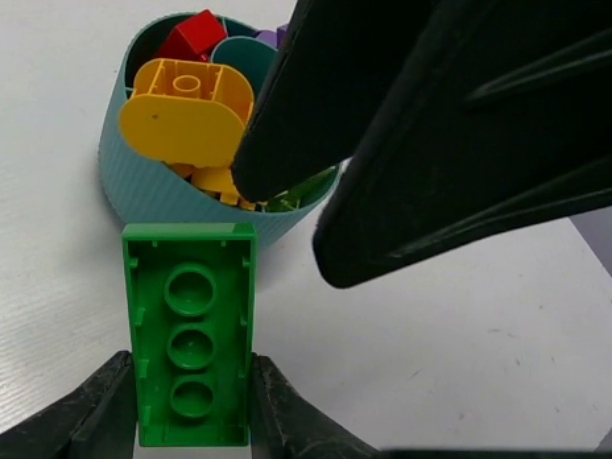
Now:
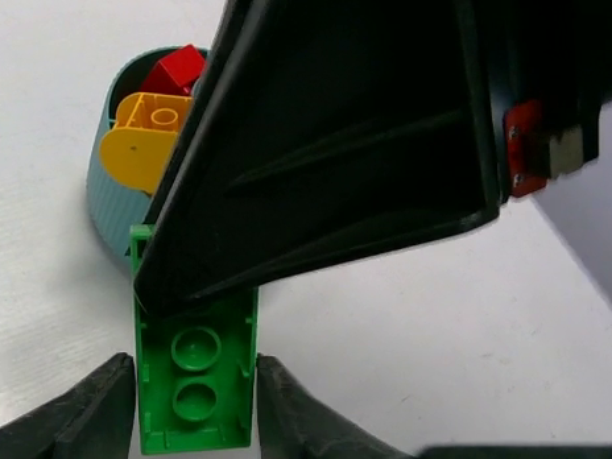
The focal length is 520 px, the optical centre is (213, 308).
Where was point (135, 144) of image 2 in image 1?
[157, 112]
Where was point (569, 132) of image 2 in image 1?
moved
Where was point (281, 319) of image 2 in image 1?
[294, 294]
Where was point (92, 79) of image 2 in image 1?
[99, 48]
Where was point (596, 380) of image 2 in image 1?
[600, 354]
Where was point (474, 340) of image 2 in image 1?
[482, 315]
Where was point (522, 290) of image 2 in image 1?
[529, 265]
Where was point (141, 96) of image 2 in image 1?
[162, 63]
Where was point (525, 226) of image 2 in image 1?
hidden
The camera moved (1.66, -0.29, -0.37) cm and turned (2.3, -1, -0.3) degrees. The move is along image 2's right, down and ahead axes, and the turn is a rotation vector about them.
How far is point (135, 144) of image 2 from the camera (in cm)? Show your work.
Match in image 1: (157, 112)
Lens distortion: small
With the camera's turn undone = (157, 112) rotated by (-2.3, 1, 0.3) degrees = (168, 136)
Parallax in x = 168 - 135 = 33 px
Pixels from centre = 168 - 213 = -45 px
Depth = (focal length × move right - pixels from centre × move ahead) / parallax = (520 × 1.66 - (-45) × (-0.37)) / 33 = (863.2 - 16.65) / 33 = 846.55 / 33 = 25.7 cm
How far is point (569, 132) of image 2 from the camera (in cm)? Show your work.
Match in image 1: it moved, so can't triangulate
Estimated depth ≈ 9.4 cm
